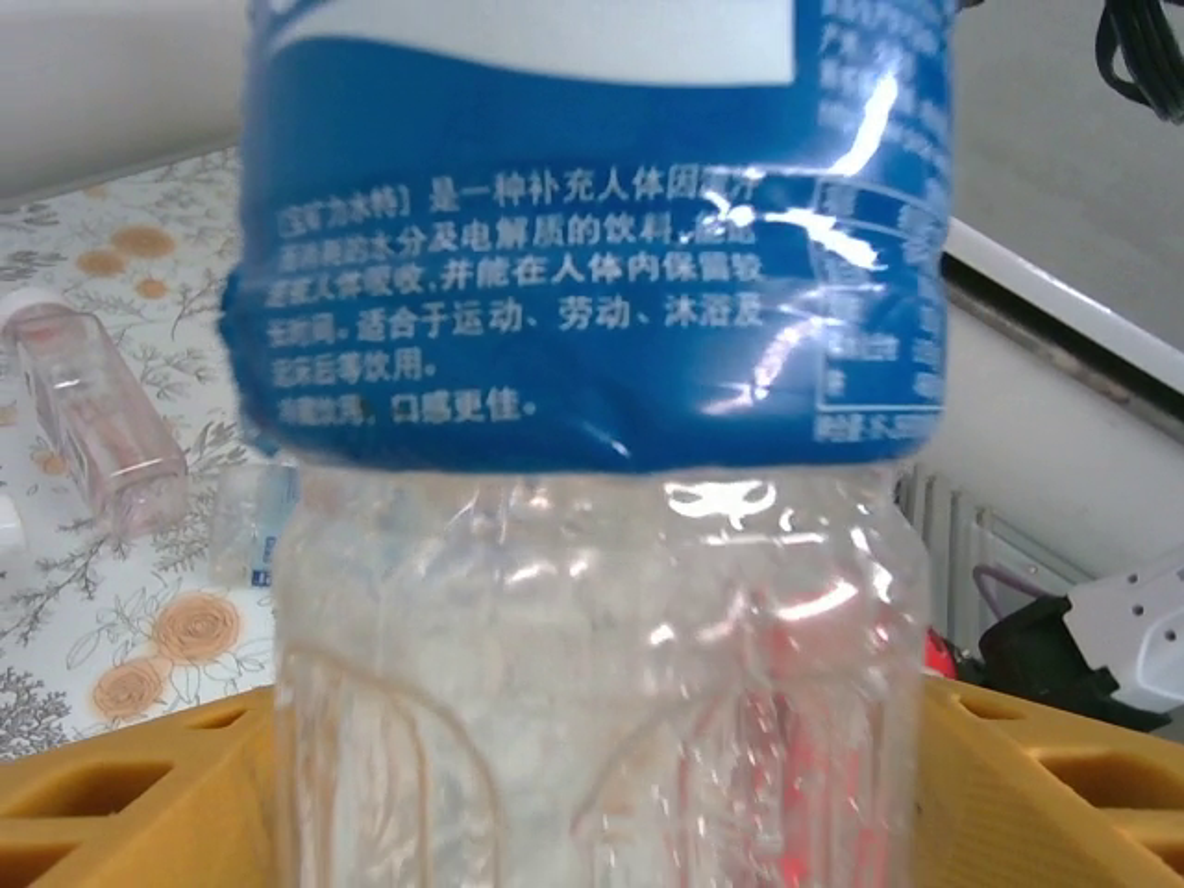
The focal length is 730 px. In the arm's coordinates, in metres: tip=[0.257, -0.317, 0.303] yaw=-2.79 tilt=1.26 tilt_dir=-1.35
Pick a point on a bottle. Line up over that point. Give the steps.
Bottle: at (100, 420)
Spot straight below the gripper: below the picture
Error right in the picture: about -0.174 m
Error up in the picture: about 0.220 m
Picture right, in the arm's axes = (cos(yaw), sin(yaw)) = (cos(-2.79), sin(-2.79)) = (-0.939, -0.344)
Picture up, in the arm's axes = (-sin(yaw), cos(yaw)) = (0.344, -0.939)
Move = error right * picture right + error up * picture up = -0.174 * (-0.939, -0.344) + 0.220 * (0.344, -0.939) = (0.239, -0.147) m
New position = tip + move = (0.257, -0.317) + (0.239, -0.147) = (0.496, -0.464) m
Distance to move = sqrt(0.239^2 + (-0.147)^2) = 0.281 m
Lined up already (within 0.02 m)? 0.281 >= 0.02, so no
